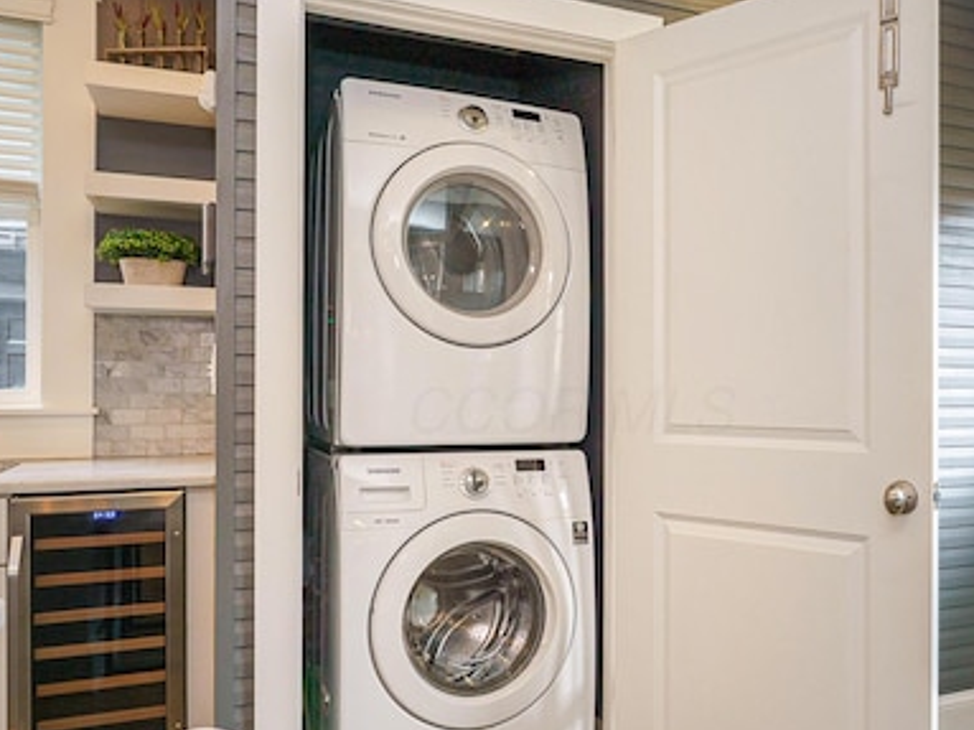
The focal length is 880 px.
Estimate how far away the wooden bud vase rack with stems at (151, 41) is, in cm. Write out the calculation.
Endpoints: (104, 50), (212, 56)
Physical size ≈ 35.3 cm
Apparent size = sqrt((212 - 104)^2 + (56 - 50)^2) = 108 px
Depth = focal length * physical size / apparent size = 880 * 35.3 / 108 = 287.6 cm
